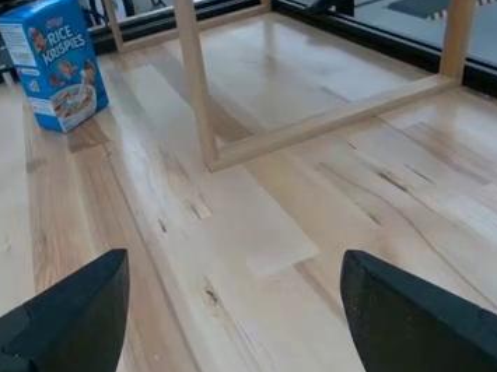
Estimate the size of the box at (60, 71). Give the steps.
Real size ~ 12.7 cm
Endpoints: (32, 3), (81, 120)
Size in the image = sqrt((81 - 32)**2 + (120 - 3)**2) = 127 px
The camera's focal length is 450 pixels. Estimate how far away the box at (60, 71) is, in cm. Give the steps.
Depth = focal length * real size / size in the image = 450 * 12.7 / 127 = 45.0 cm
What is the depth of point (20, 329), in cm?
6.7
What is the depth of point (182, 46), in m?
0.323
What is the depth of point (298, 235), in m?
0.297
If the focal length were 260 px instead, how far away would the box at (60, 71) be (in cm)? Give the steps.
Depth = focal length * real size / size in the image = 260 * 12.7 / 127 = 26.0 cm
